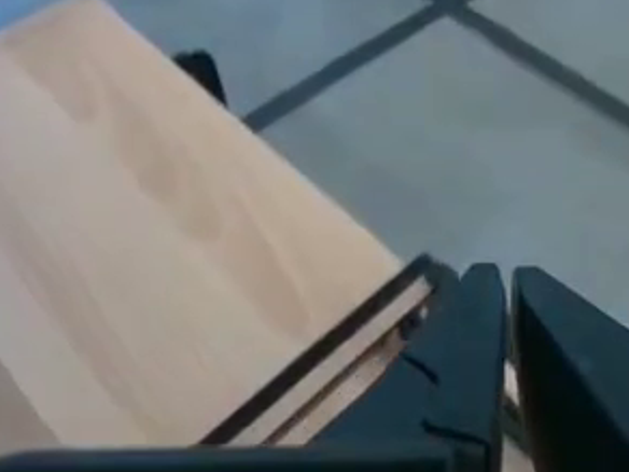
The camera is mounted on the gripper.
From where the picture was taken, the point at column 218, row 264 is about 43.8 cm away.
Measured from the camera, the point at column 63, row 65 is 55.7 cm away.
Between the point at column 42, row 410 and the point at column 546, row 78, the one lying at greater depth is the point at column 546, row 78.
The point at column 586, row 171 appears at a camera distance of 167.0 cm.
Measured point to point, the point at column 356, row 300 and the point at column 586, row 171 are 143.2 cm apart.
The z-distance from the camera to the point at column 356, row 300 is 41.1 cm.
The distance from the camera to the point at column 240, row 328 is 41.2 cm.
